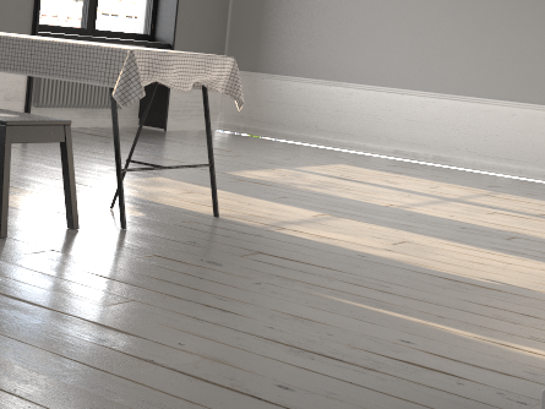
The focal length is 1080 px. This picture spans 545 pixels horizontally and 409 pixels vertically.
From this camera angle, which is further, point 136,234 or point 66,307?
point 136,234

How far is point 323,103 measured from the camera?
996 cm

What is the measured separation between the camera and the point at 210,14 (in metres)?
10.2

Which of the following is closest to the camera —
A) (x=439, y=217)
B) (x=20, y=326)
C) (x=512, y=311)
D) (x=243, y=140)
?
(x=20, y=326)

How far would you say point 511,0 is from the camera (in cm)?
899

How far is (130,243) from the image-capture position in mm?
4456

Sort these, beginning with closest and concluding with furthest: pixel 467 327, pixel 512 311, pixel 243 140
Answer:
1. pixel 467 327
2. pixel 512 311
3. pixel 243 140

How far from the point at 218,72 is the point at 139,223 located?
2.73 ft

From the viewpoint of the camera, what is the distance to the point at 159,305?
3.51 metres

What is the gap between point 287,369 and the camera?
301 centimetres

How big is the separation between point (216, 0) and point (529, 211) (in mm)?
4328

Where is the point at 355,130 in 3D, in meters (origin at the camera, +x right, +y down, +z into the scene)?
(0.74, -0.66, 9.82)

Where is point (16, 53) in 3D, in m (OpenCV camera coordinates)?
(-1.20, -0.70, 4.96)

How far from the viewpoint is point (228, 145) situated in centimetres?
913

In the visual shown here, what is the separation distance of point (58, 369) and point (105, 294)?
81 cm

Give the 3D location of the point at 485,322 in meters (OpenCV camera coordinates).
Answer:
(0.70, 0.38, 3.84)

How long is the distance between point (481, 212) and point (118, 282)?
3.39 meters

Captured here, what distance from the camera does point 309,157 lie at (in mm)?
8839

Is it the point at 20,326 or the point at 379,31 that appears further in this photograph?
the point at 379,31

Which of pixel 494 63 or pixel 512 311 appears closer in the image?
pixel 512 311

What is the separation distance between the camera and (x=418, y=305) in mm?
3977

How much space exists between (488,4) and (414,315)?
580 cm

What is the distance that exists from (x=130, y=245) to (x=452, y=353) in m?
1.52
